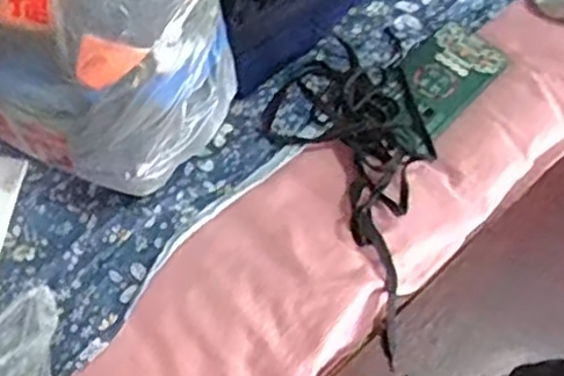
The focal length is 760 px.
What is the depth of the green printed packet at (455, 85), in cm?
74.8
